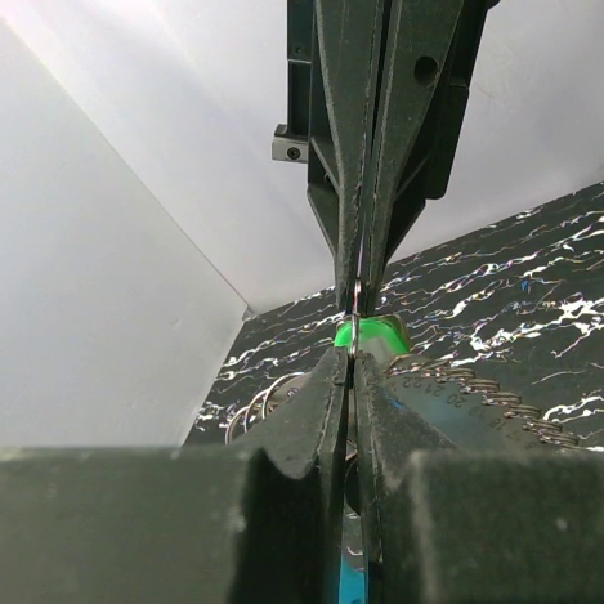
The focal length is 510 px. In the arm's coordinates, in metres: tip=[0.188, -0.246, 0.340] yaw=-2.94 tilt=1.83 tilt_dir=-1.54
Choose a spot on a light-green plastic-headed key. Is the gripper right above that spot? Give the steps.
Light-green plastic-headed key: at (368, 334)
Where the gripper would land: (351, 360)
Offset right in the picture: about 0.005 m
Offset up in the picture: about 0.013 m
Picture right, in the arm's axes = (cos(yaw), sin(yaw)) = (cos(-2.94), sin(-2.94)) = (-0.980, -0.200)
Picture up, in the arm's axes = (-sin(yaw), cos(yaw)) = (0.200, -0.980)
Move = offset right * picture right + offset up * picture up = 0.005 * (-0.980, -0.200) + 0.013 * (0.200, -0.980) = (-0.002, -0.014) m
Target = tip + move = (0.188, -0.246) + (-0.002, -0.014) = (0.186, -0.260) m
Distance to move = sqrt((-0.002)^2 + (-0.014)^2) = 0.014 m
Lined up (within 0.02 m)? 0.014 < 0.02, so yes
